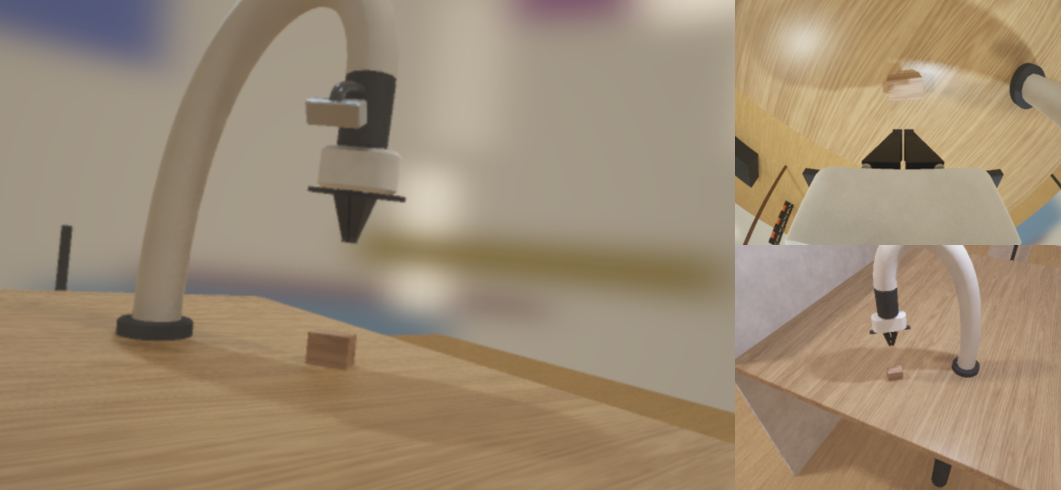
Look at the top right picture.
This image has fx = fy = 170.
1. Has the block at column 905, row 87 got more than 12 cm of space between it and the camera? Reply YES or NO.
YES
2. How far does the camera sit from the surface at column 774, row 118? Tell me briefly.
Somewhere near 124.4 cm.
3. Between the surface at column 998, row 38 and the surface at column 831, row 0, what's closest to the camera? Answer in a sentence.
It looks like the surface at column 831, row 0 is nearer.
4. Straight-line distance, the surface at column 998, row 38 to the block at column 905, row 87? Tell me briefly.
Looks like 17.8 cm.
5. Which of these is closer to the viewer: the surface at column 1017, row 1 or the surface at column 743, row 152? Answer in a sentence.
The surface at column 1017, row 1 sits closer.
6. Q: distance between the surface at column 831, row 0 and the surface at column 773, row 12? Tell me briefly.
About 11.2 cm, straight-line.
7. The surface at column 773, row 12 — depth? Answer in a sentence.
The depth is 17.8 cm.
